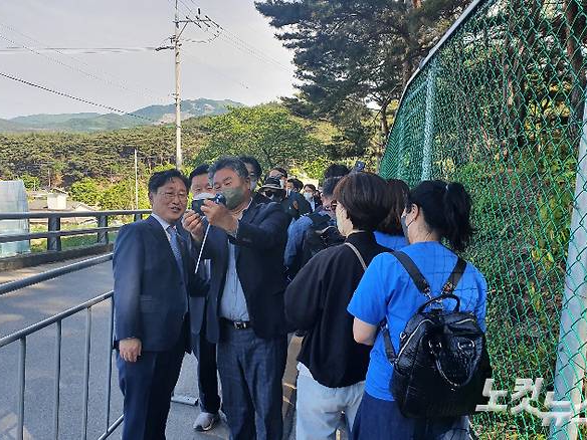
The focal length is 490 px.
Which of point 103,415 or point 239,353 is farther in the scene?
point 103,415

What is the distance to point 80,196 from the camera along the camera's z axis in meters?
53.5

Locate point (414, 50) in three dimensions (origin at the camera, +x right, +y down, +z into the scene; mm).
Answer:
(3332, -4660, 13583)

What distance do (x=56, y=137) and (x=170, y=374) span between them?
78.1m

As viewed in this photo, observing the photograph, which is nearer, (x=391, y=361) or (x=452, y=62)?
(x=391, y=361)

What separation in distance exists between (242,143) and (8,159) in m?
50.2

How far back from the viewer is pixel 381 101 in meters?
20.2

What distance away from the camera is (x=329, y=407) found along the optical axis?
6.91 feet

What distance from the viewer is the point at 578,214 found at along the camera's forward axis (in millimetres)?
1321

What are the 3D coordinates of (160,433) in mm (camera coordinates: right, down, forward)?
(-726, 1165, 2680)

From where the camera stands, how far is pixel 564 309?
1.39 meters

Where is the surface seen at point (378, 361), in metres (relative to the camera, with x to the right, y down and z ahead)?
(0.31, 0.52, 1.81)

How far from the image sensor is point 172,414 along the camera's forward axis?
11.4 feet

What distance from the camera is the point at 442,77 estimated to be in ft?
10.4

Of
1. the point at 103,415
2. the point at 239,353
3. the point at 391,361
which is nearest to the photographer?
the point at 391,361

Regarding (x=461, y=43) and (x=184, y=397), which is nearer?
(x=461, y=43)

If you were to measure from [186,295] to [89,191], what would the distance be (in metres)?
56.2

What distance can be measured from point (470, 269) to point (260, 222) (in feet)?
3.82

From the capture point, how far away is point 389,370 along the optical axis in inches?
69.5

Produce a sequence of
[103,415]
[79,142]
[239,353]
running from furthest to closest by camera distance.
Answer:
[79,142], [103,415], [239,353]

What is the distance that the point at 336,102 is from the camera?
64.5 ft

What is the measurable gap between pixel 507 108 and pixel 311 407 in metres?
1.59

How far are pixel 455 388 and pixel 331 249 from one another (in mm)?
739
